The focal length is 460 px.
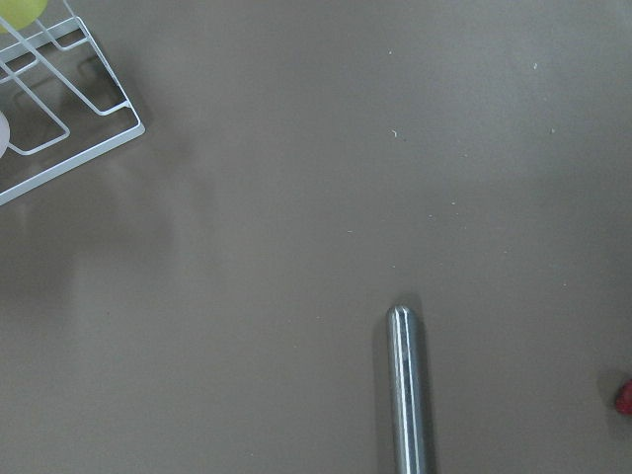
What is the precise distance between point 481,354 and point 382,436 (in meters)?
0.107

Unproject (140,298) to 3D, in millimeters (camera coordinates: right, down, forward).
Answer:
(-144, 48, 376)

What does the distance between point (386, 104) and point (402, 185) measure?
3.20 inches

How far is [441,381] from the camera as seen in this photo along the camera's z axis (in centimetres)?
37.8

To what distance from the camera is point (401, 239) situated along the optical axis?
403 millimetres

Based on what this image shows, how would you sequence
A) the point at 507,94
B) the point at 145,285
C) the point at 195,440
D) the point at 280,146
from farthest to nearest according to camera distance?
1. the point at 507,94
2. the point at 280,146
3. the point at 145,285
4. the point at 195,440

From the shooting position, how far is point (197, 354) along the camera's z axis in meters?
0.369

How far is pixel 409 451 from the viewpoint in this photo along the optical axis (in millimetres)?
351

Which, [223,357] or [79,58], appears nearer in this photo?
[223,357]

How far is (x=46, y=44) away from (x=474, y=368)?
18.80 inches

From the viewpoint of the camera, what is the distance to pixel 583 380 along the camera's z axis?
1.264ft

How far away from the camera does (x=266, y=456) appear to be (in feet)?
1.165

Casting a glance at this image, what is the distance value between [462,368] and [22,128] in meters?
0.432

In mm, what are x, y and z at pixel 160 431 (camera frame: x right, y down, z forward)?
(-120, 148, 354)

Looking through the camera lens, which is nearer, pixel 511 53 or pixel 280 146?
pixel 280 146

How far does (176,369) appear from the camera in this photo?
1.198ft

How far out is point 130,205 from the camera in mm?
394

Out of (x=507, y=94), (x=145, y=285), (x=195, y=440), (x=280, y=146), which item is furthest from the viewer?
(x=507, y=94)

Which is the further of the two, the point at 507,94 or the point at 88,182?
the point at 507,94

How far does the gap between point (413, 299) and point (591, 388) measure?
0.166 meters

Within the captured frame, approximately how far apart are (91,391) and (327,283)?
0.670 ft

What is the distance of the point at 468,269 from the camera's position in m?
0.401

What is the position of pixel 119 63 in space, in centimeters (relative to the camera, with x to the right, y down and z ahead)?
(-18.2, -16.3, 42.5)
